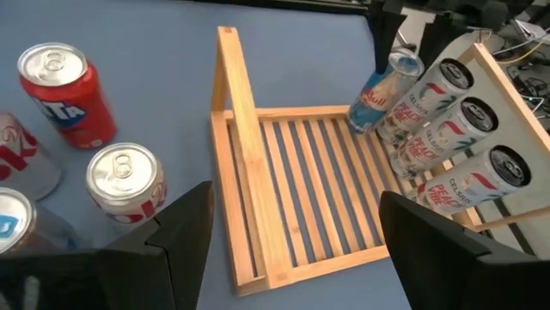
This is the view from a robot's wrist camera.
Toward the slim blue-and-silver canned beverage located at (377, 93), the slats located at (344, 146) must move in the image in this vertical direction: up.
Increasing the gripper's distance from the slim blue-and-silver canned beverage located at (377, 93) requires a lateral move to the left.
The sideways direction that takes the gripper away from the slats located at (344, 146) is left.
